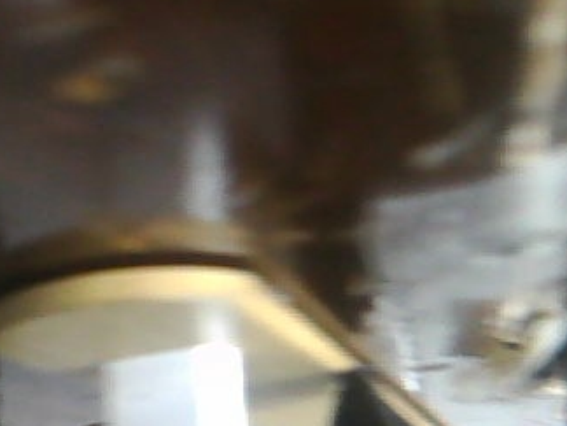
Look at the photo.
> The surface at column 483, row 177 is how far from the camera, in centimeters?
~7.6 centimeters.
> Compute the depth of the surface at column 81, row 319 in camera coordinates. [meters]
~0.080 meters.
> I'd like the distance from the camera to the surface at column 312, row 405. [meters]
~0.151 meters.
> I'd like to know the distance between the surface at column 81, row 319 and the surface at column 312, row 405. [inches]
~3.1 inches.
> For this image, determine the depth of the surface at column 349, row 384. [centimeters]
~12.0 centimeters.
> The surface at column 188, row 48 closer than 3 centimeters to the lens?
No.
